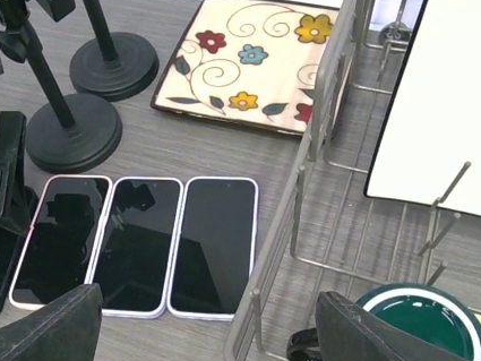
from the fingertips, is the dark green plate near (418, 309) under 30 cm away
Yes

